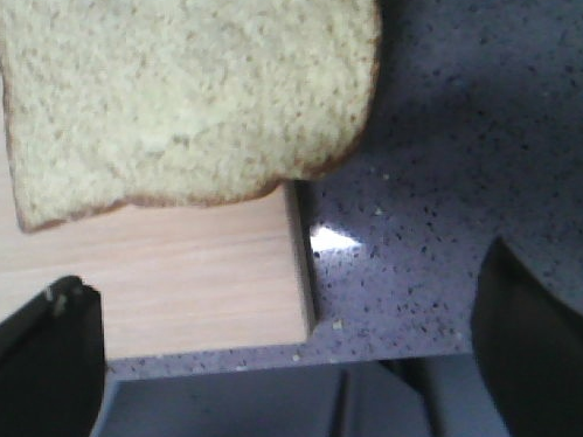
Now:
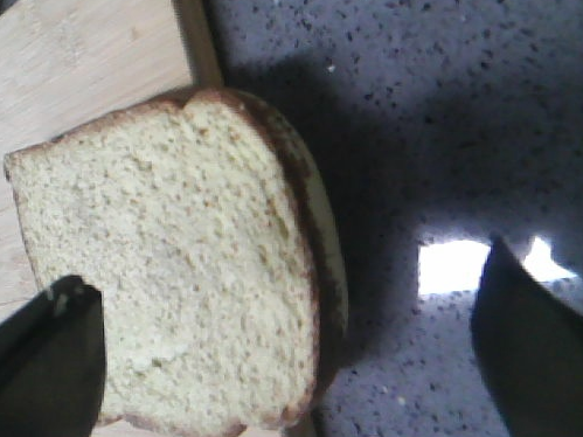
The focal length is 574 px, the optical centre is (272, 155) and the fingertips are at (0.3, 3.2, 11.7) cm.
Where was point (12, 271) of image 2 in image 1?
out of view
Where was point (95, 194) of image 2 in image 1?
out of view
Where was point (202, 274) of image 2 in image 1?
[259, 44]
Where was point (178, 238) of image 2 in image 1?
[233, 12]
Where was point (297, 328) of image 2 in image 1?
[354, 87]
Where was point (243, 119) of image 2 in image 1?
out of view
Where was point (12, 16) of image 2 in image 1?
out of view
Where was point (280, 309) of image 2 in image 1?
[342, 71]
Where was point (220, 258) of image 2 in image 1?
[283, 29]
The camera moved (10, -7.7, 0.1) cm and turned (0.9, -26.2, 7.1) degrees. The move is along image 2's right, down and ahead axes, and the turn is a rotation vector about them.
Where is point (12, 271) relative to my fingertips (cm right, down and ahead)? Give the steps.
Same point in image 1: out of view, so can't triangulate
Estimated depth ≈ 28.8 cm
Right of the camera = (x − centre x) × depth / focal length = (12 − 272) × 28.8 / 574 = -13.0 cm
Down from the camera = (y − centre y) × depth / focal length = (271 − 155) × 28.8 / 574 = 5.8 cm
From the fingertips = (right, down, depth) − fingertips = (-13.0, 5.8, 28.8) − (0.3, 3.2, 11.7) = (-13.3, 2.6, 17.1) cm
Between the fingers? no
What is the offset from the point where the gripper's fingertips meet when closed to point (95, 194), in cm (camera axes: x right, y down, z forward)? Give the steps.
Same point in image 1: out of view, so can't triangulate
Estimated depth ≈ 21.0 cm
Right of the camera = (x − centre x) × depth / focal length = (95 − 272) × 21.0 / 574 = -6.5 cm
Down from the camera = (y − centre y) × depth / focal length = (194 − 155) × 21.0 / 574 = 1.4 cm
From the fingertips = (right, down, depth) − fingertips = (-6.5, 1.4, 21.0) − (0.3, 3.2, 11.7) = (-6.8, -1.8, 9.3) cm
Between the fingers? no
